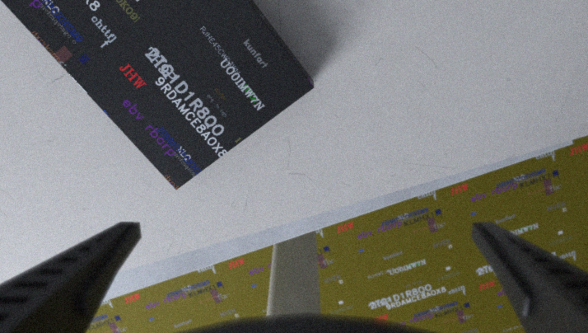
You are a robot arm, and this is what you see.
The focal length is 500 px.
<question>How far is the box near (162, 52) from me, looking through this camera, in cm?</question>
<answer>around 34.7 cm</answer>
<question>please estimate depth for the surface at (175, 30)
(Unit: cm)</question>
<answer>around 34.2 cm</answer>
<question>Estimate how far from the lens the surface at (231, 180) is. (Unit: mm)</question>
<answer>around 409 mm</answer>
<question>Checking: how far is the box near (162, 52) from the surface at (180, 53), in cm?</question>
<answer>around 1.2 cm</answer>
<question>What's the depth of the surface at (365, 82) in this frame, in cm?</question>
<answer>around 37.8 cm</answer>
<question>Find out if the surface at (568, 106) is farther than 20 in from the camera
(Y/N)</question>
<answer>N</answer>
